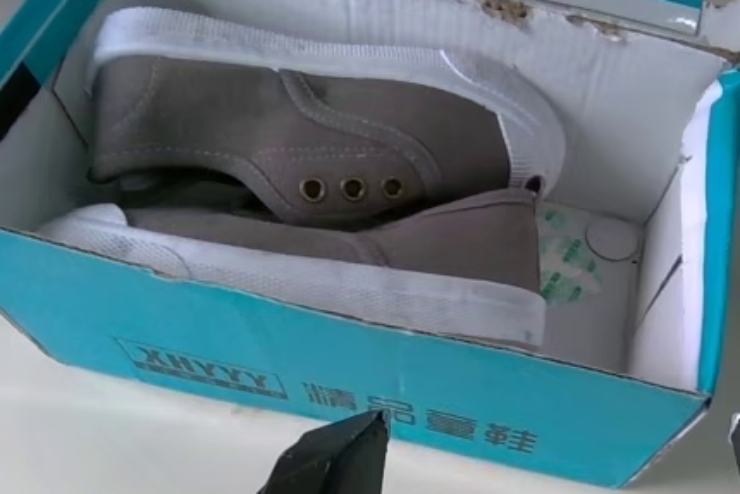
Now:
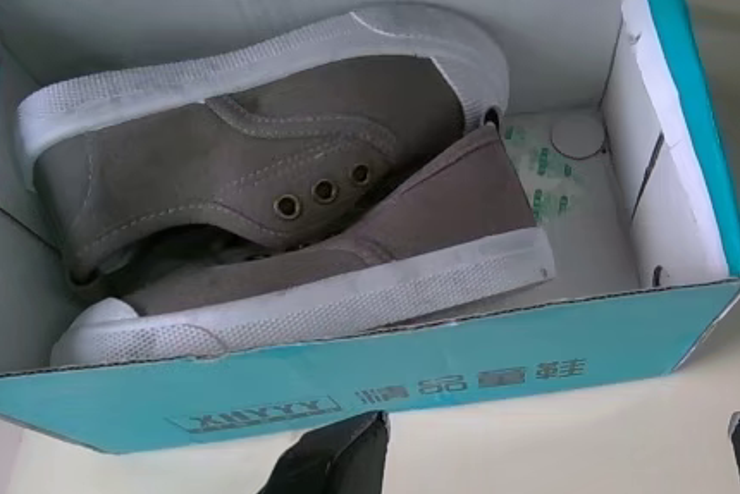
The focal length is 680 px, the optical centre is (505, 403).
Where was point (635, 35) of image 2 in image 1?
[687, 156]
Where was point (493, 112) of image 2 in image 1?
[536, 181]
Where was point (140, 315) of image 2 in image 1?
[128, 224]
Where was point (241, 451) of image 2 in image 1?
[180, 407]
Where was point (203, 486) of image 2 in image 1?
[122, 423]
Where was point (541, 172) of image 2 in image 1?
[566, 259]
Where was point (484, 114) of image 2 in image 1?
[527, 179]
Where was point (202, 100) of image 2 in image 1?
[276, 69]
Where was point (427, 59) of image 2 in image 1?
[493, 113]
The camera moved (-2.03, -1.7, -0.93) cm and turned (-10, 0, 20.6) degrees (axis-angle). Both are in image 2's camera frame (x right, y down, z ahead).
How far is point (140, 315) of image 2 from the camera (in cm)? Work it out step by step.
Same point in image 1: (128, 224)
Lens distortion: small
Without the rotation = (128, 224) rotated by (10, 0, -20.6) degrees = (49, 248)
Shift in x = 49 − 140 = -91 px
Pixels from centre = 49 − 505 = -456 px
Depth = (focal length × move right − pixels from centre × move ahead) / shift = (680 × (-2.03) − (-456) × (-0.93)) / (-91) = (-1380.4 − 424.08) / (-91) = -1804.48 / (-91) = 19.8 cm
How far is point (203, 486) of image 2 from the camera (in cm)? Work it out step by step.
Same point in image 1: (122, 423)
Lens distortion: small
Without the rotation = (122, 423) rotated by (10, 0, -20.6) degrees = (135, 440)
Shift in x = 135 − 203 = -68 px
Pixels from centre = 135 − 505 = -370 px
Depth = (focal length × move right − pixels from centre × move ahead) / shift = (680 × (-2.03) − (-370) × (-0.93)) / (-68) = (-1380.4 − 344.1) / (-68) = -1724.5 / (-68) = 25.4 cm
